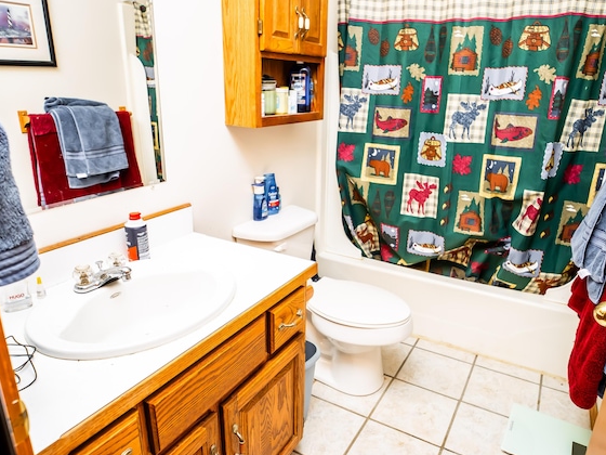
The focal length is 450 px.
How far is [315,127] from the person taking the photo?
229 centimetres

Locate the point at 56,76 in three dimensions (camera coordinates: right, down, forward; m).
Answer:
(-0.63, -0.38, 1.15)

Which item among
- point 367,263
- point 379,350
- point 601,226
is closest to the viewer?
point 601,226

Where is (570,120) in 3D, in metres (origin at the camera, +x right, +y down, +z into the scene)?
(1.09, -0.43, 1.80)

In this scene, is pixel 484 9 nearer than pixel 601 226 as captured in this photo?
No

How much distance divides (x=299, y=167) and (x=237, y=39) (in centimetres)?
77

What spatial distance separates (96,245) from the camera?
4.34 ft

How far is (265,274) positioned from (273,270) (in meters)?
0.04

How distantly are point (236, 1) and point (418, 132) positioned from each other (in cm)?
100

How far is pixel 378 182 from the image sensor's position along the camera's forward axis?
2.23 meters

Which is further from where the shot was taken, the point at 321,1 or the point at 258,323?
the point at 321,1

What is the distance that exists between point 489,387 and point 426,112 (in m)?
1.29

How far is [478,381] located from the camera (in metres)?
2.07

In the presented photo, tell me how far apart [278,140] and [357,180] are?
1.64 feet

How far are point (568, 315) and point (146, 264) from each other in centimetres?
179

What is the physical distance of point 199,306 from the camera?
1105mm

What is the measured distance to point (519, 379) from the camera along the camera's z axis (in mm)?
2085

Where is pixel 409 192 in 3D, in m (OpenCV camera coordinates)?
(0.52, -0.17, 2.17)

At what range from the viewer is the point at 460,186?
2.05 metres

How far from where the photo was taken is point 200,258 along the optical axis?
1408mm

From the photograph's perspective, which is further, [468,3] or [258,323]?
[468,3]

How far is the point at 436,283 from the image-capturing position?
2270 millimetres

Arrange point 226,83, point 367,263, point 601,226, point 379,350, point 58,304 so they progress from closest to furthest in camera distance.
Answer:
point 58,304
point 601,226
point 226,83
point 379,350
point 367,263
